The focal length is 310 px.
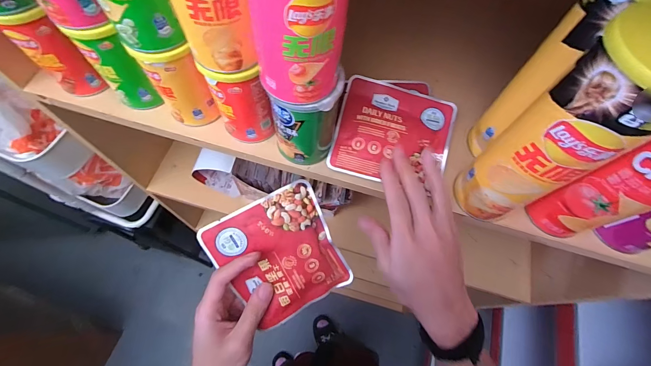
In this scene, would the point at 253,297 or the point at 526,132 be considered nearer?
the point at 526,132

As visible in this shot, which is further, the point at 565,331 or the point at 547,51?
the point at 565,331

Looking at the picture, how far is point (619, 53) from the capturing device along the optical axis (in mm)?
165

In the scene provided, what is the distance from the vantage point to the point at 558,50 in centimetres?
24.3

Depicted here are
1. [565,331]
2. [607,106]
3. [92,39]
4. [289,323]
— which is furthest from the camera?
[289,323]

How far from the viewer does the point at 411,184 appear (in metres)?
0.29

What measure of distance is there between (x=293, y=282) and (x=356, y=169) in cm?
13.8

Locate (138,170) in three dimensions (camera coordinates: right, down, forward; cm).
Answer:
(-39.9, -2.7, 65.9)

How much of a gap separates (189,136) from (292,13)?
0.25m

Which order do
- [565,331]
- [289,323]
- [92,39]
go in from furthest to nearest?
[289,323]
[565,331]
[92,39]

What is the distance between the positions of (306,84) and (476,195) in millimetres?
205

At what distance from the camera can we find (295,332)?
4.380 ft

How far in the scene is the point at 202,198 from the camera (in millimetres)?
698

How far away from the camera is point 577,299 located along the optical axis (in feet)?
1.65

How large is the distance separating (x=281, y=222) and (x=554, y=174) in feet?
0.77

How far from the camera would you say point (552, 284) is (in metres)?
0.55

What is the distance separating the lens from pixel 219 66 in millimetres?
260

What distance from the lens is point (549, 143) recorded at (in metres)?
0.22

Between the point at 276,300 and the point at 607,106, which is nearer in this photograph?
the point at 607,106

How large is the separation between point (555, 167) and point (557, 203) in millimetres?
99

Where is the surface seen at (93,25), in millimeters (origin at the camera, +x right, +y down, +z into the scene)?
(-210, -143, 280)

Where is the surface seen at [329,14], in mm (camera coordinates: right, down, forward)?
(3, -104, 190)

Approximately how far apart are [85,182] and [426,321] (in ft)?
2.93
